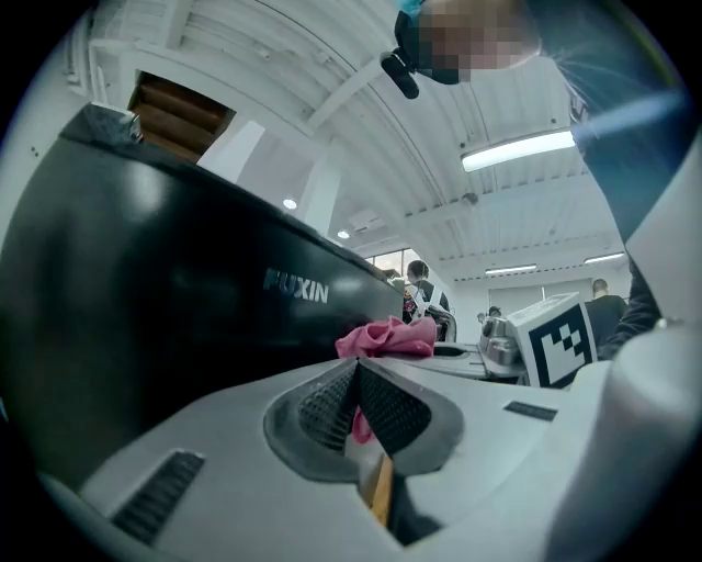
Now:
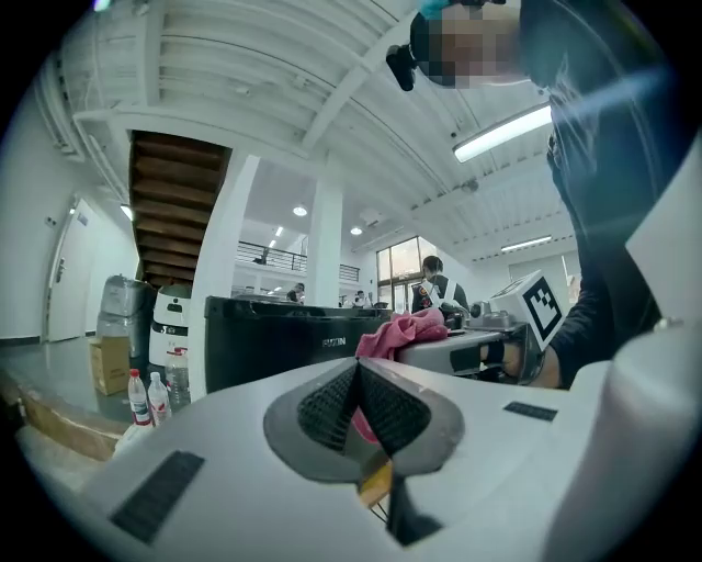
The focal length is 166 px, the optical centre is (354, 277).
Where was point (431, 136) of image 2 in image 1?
[440, 142]
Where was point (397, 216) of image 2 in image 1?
[390, 221]
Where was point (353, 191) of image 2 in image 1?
[350, 183]
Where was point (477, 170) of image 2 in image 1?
[478, 187]
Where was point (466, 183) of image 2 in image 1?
[466, 195]
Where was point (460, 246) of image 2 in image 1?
[445, 263]
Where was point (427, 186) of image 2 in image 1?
[425, 193]
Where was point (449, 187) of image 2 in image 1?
[447, 199]
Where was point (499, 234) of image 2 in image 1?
[486, 256]
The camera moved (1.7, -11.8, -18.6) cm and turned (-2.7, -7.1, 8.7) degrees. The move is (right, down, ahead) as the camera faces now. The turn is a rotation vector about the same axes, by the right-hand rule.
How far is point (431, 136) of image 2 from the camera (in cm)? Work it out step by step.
Same point in image 1: (440, 142)
Lens distortion: too large to triangulate
Estimated depth ~ 135.1 cm
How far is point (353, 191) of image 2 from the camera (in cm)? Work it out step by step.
Same point in image 1: (350, 183)
Lens distortion: too large to triangulate
Estimated depth ~ 195.0 cm
